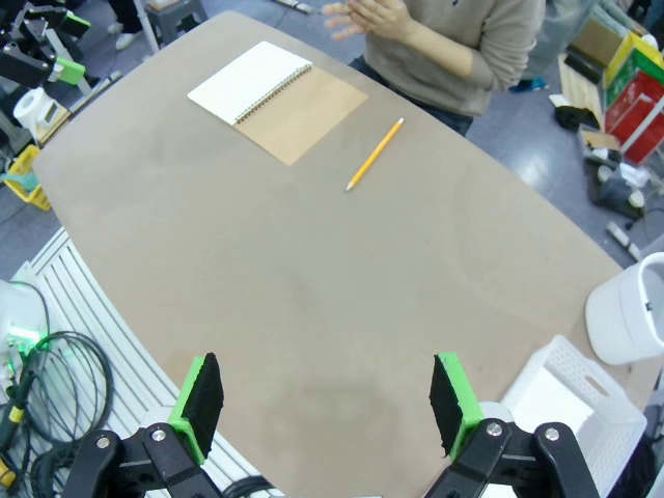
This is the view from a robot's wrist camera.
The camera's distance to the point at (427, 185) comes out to 22 inches.
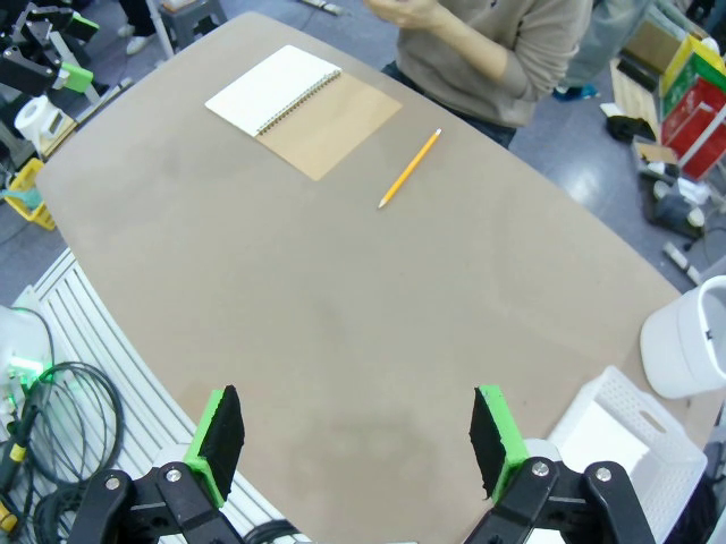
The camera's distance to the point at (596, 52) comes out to 60 inches.
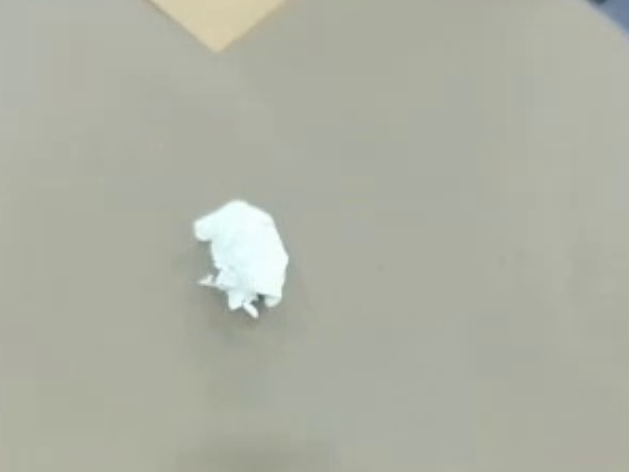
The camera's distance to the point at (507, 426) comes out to 17 inches.
